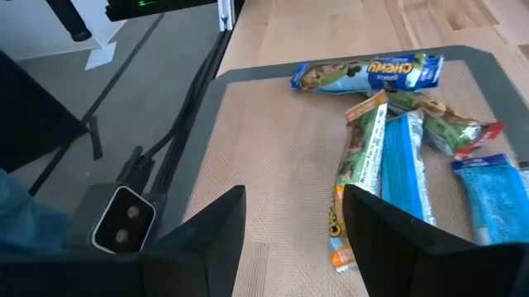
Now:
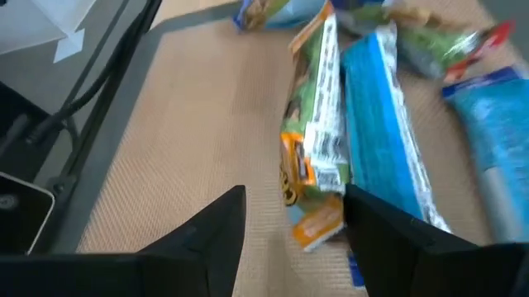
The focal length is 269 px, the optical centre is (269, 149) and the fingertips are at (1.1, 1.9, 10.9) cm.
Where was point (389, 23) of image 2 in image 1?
[417, 110]
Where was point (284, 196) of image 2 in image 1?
[330, 230]
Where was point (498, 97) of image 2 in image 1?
[491, 176]
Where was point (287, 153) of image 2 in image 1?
[339, 200]
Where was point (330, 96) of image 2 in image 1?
[374, 164]
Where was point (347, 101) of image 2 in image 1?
[383, 167]
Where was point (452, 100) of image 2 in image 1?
[459, 174]
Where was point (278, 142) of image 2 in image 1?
[331, 190]
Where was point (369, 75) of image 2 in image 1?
[400, 147]
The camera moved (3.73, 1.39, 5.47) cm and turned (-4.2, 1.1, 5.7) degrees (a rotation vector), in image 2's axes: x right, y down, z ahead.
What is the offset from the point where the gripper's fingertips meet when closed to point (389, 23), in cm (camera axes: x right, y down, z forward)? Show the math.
In image 1: (417, 110)
Lens distortion: small
Corrected for the turn = (417, 110) rotated by (4.2, -1.1, -5.7) degrees = (407, 76)
Parallax in y = 76 - 23 = 53 px
Pixels from centre = 76 - 149 = -73 px
Depth = (focal length * move down - pixels from centre * move ahead) / parallax = (269 * 1.39 - (-73) * 5.47) / 53 = (373.91 - (-399.31)) / 53 = 773.22 / 53 = 14.6 cm
Right of the camera = (x - centre x) * depth / focal length = (389 - 269) * 14.6 / 269 = 6.5 cm
Down from the camera = (y - centre y) * depth / focal length = (23 - 149) * 14.6 / 269 = -6.8 cm
From the fingertips = (right, down, depth) - fingertips = (6.5, -6.8, 14.6) - (1.1, 1.9, 10.9) = (5.4, -8.7, 3.7) cm
Would closing now pinch that exact spot? no
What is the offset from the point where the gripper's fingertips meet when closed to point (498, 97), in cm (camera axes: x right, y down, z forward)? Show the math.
In image 1: (491, 176)
Lens distortion: small
Corrected for the turn = (491, 176) rotated by (4.2, -1.1, -5.7) degrees = (483, 134)
Parallax in y = 134 - 97 = 37 px
Pixels from centre = 134 - 149 = -15 px
Depth = (focal length * move down - pixels from centre * move ahead) / parallax = (269 * 1.39 - (-15) * 5.47) / 37 = (373.91 - (-82.05)) / 37 = 455.96 / 37 = 12.3 cm
Right of the camera = (x - centre x) * depth / focal length = (498 - 269) * 12.3 / 269 = 10.5 cm
Down from the camera = (y - centre y) * depth / focal length = (97 - 149) * 12.3 / 269 = -2.4 cm
From the fingertips = (right, down, depth) - fingertips = (10.5, -2.4, 12.3) - (1.1, 1.9, 10.9) = (9.4, -4.3, 1.4) cm
Would closing now pinch that exact spot? no
